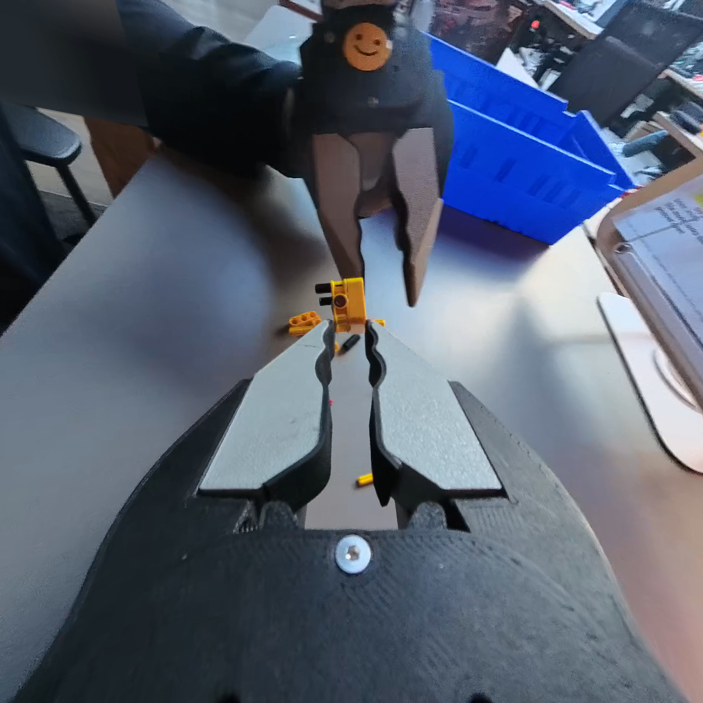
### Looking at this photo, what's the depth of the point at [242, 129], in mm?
269 mm

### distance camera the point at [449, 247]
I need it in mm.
349 mm

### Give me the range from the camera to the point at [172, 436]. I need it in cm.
17.2 cm

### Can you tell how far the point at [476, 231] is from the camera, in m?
0.385 m

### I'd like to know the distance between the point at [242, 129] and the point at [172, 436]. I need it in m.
0.270 m

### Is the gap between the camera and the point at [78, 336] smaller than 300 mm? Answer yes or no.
Yes

